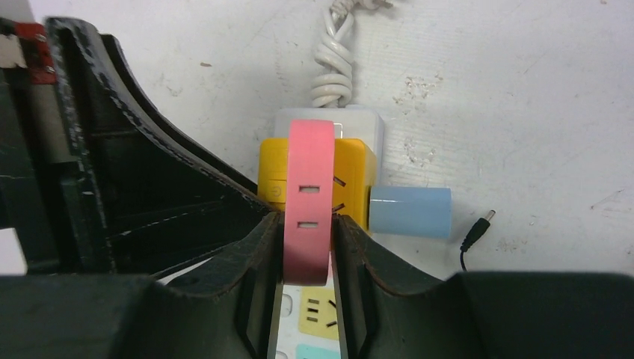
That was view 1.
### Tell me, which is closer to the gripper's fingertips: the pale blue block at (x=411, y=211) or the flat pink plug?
The flat pink plug

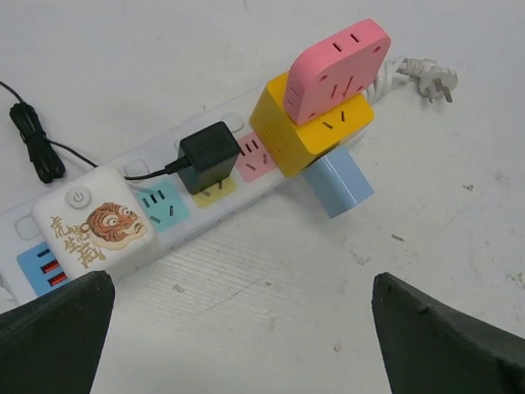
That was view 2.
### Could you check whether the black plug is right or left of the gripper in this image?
Left

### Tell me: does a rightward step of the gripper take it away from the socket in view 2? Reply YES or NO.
YES

